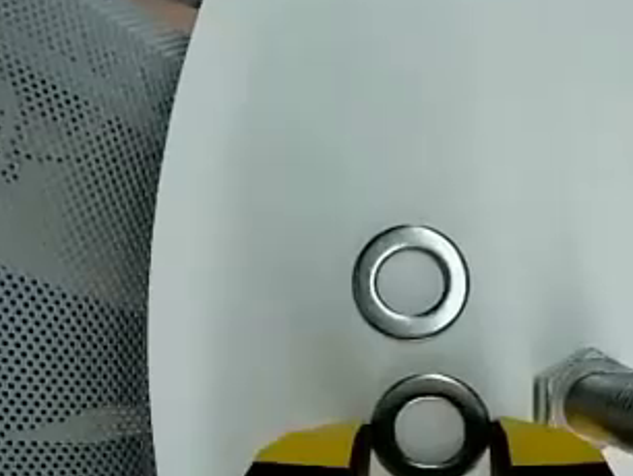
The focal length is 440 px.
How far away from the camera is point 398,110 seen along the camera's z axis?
5.98 inches

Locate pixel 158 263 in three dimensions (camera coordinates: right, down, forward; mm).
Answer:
(-60, 10, 158)

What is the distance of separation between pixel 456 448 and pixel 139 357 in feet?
0.44

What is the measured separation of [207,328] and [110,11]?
0.14 meters

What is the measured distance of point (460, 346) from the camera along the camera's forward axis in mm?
125

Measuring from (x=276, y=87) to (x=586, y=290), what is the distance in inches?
5.37

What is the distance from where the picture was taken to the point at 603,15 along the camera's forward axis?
0.473 ft

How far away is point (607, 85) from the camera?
13.5 centimetres

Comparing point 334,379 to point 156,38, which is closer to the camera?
point 334,379

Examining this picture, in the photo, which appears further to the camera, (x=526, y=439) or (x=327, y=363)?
(x=327, y=363)

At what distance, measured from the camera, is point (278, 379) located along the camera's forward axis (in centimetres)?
13.6

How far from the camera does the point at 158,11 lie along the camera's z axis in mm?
188

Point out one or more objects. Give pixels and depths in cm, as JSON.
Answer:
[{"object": "steel washer", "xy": [429, 431], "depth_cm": 12.0}]

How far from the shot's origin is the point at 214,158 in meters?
0.17

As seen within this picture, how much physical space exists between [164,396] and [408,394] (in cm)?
8.6

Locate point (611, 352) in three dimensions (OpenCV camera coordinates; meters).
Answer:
(0.091, 0.037, 0.112)

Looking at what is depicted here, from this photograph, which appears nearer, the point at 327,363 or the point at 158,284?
the point at 327,363

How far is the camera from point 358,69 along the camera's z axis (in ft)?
0.53
